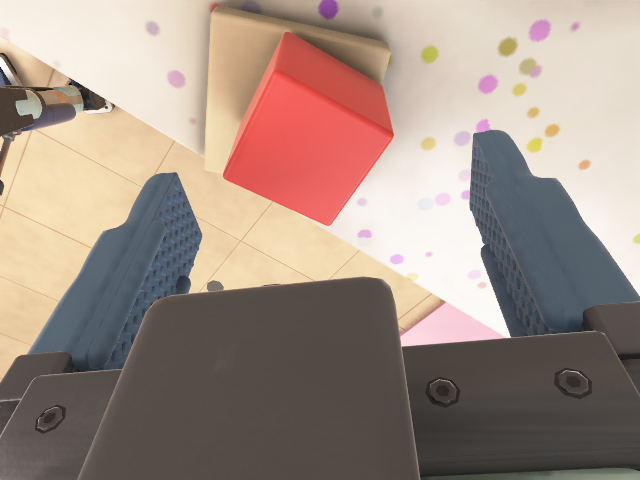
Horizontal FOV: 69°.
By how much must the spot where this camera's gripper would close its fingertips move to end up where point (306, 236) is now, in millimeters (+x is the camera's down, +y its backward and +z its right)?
(7, -1203, -41)

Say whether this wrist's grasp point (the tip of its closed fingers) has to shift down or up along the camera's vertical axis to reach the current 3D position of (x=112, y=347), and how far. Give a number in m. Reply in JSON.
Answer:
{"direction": "down", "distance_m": 0.041}

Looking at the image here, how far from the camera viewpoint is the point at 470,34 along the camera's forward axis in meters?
0.199

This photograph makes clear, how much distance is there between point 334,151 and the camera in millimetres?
169

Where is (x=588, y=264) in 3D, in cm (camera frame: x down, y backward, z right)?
(0.5, -9.3, 5.4)

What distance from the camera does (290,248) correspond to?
4.563ft

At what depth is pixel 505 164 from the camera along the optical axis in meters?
0.126

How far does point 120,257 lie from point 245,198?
117.7cm

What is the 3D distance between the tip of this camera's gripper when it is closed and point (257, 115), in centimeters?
3.5

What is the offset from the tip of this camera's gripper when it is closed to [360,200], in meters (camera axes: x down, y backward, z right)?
(-0.004, -0.097, 0.020)

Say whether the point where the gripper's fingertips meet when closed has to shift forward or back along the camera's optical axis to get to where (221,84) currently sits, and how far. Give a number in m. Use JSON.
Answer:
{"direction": "forward", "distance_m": 0.046}

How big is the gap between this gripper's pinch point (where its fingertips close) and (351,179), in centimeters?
2.2

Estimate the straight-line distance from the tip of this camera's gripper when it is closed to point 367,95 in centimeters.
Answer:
4.8

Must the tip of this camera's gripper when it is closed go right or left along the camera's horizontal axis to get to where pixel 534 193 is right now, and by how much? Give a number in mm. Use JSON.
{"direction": "right", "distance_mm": 50}

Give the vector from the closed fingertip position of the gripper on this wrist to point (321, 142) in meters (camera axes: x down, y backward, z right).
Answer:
(-0.018, -0.010, -0.001)

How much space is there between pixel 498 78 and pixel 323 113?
99 millimetres

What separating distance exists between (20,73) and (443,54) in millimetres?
1187

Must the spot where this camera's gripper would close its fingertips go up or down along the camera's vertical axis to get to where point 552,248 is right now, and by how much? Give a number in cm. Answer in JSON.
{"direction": "down", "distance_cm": 1.9}

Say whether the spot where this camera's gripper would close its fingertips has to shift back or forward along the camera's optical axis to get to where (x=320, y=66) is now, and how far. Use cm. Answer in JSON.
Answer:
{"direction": "forward", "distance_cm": 1.9}

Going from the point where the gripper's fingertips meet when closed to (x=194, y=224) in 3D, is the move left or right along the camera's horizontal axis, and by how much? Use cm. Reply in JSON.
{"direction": "left", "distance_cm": 4.6}
